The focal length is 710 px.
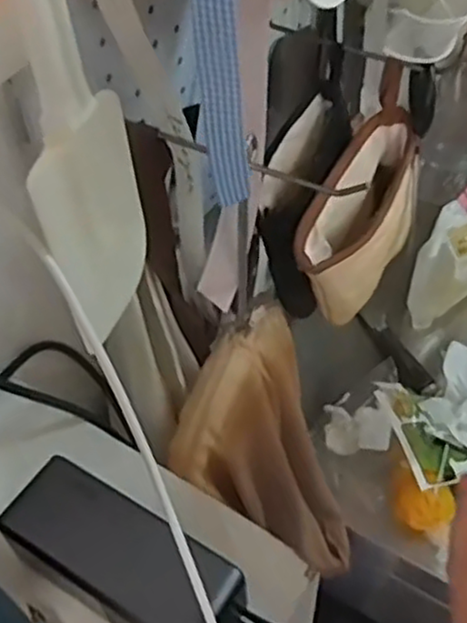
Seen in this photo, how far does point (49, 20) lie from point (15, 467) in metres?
0.322

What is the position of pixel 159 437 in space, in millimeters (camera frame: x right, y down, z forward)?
(-54, 94, 538)

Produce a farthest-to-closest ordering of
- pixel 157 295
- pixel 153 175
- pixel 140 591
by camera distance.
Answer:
pixel 157 295 > pixel 153 175 > pixel 140 591

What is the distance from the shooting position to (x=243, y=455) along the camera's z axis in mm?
562

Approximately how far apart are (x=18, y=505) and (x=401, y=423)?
40.3 centimetres

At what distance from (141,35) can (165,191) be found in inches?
5.22

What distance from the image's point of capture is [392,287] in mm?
949

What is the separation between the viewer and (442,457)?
27.18 inches

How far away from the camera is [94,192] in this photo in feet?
0.972

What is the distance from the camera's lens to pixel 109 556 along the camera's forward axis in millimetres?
370

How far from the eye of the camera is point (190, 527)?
1.433ft

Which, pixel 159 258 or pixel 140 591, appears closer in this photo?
pixel 140 591

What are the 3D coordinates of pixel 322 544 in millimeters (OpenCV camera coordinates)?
(82, 212, 653)

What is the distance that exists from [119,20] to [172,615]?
28.6cm

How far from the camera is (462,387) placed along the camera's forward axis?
2.445 feet

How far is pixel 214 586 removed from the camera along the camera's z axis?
36.8 cm

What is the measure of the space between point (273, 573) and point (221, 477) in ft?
0.484

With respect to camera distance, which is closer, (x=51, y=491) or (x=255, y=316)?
(x=51, y=491)

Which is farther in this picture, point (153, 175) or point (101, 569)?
point (153, 175)

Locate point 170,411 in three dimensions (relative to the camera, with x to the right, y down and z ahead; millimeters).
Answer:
(-46, 74, 536)

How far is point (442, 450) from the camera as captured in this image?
27.45 inches

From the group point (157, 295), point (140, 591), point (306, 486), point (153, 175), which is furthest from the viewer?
point (306, 486)

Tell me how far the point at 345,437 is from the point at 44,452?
325mm
